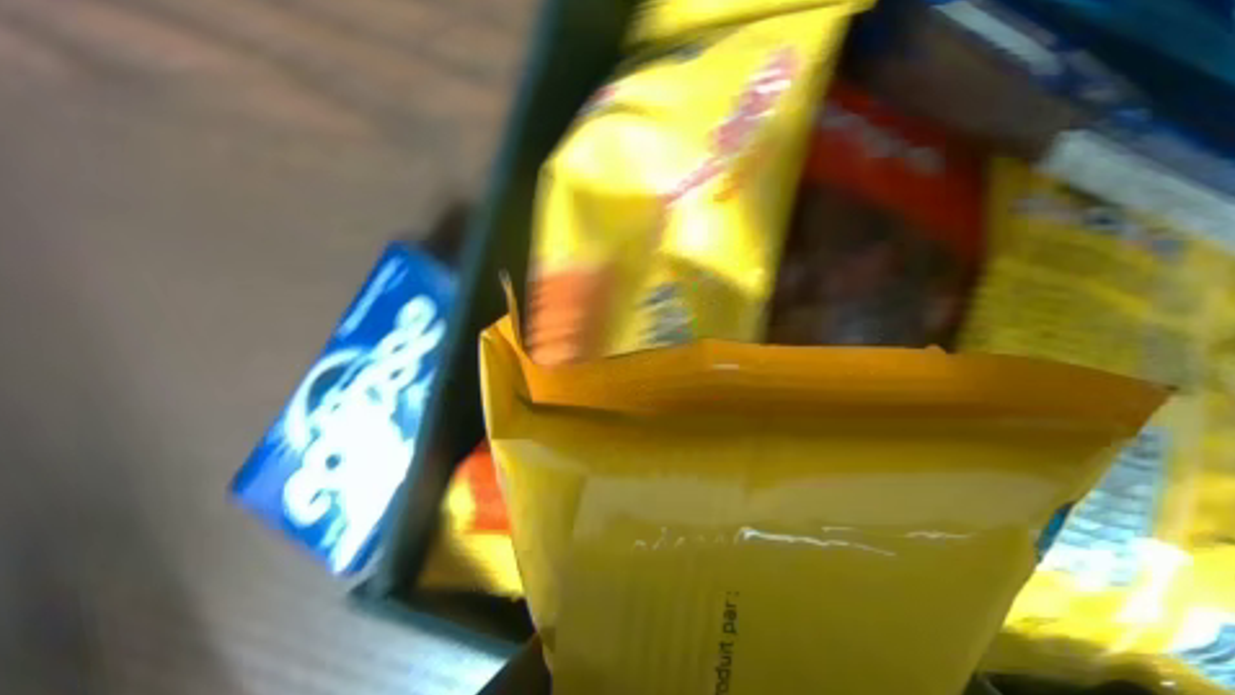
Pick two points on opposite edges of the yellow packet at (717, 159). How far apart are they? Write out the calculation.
Actual size ≈ 3.9 cm
Edges: (583, 114), (793, 185)
Apparent size = √((793 − 583)² + (185 − 114)²) = 222 px
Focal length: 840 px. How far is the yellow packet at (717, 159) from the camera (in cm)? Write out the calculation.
Depth = focal length × actual size / apparent size = 840 × 3.9 / 222 = 14.8 cm
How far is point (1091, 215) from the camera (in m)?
0.16
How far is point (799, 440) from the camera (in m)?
0.07
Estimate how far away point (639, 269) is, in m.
0.14
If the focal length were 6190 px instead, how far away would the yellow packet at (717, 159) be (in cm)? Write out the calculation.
Depth = focal length × actual size / apparent size = 6190 × 3.9 / 222 = 108.7 cm
